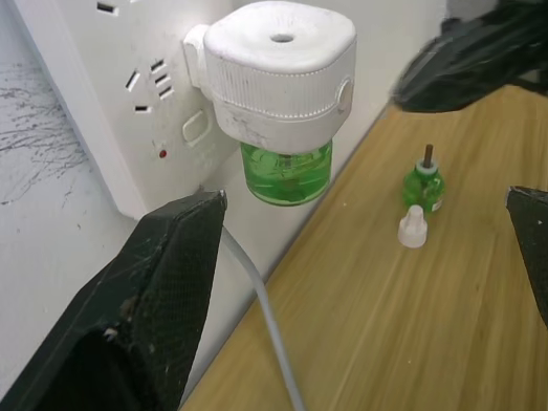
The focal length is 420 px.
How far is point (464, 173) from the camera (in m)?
0.469
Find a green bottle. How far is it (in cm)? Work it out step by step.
Pixel: (284, 170)
Endpoints: (245, 175), (330, 172)
Size in the image = √((330 - 245)² + (175 - 172)²) = 85 px
Physical size ≈ 4.2 cm
Depth = focal length × physical size / size in the image = 420 × 4.2 / 85 = 20.8 cm
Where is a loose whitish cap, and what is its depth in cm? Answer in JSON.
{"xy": [413, 229], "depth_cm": 38.8}
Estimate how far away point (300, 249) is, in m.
0.401
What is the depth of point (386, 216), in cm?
42.9
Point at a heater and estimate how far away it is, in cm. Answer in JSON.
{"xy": [280, 60], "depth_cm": 15.1}
